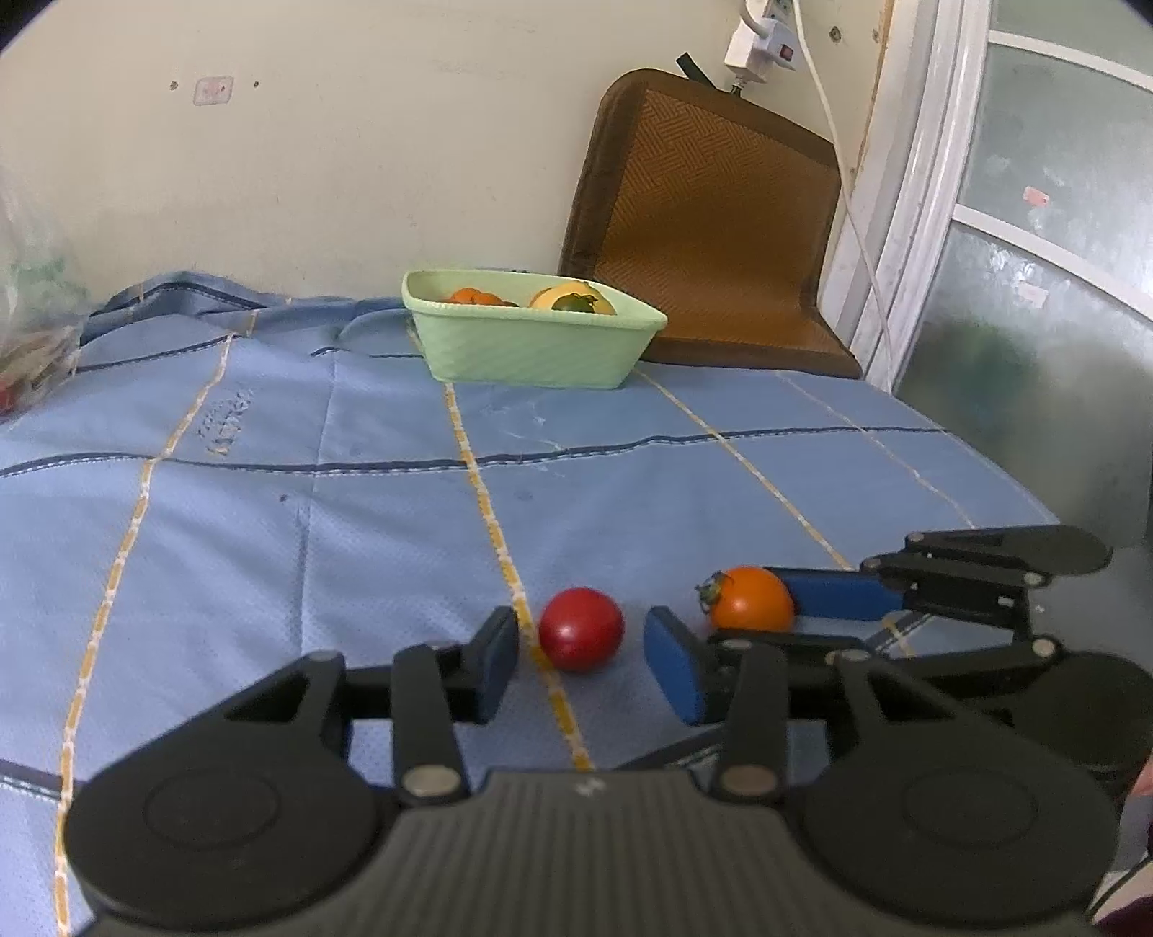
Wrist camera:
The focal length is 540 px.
Sorting items by how far they are from the camera, farthest first, does the larger yellow fruit at <578, 298> come after the small red round fruit at <582, 623>?
A) yes
B) no
B) no
A scan reads the image's pixels row by row starting from the bottom. Which does it reach first, the larger yellow fruit at <578, 298> or the orange tomato at <746, 597>?
A) the larger yellow fruit
B) the orange tomato
B) the orange tomato
Rotate this image 180 degrees: would the orange tomato at <746, 597> then appear lower than the larger yellow fruit at <578, 298>?
A) no
B) yes
A) no
